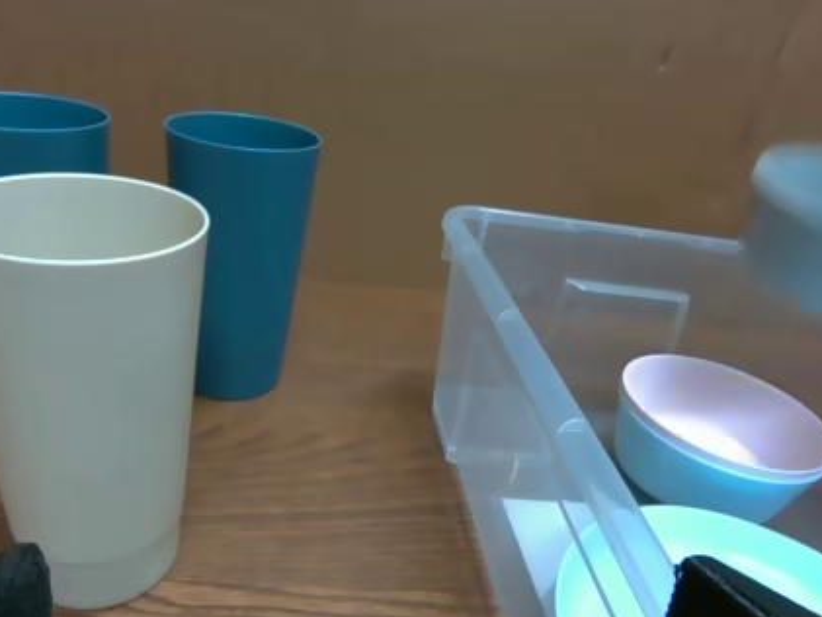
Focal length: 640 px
**Please tell me the depth of the blue bowl at x=676, y=469 as seen from the camera. (in inches)**
About 13.7 inches

**Which way, and how far, should the hand shift sideways to be centered on the blue bowl at x=676, y=469? (in inches)**
Right by 6.7 inches

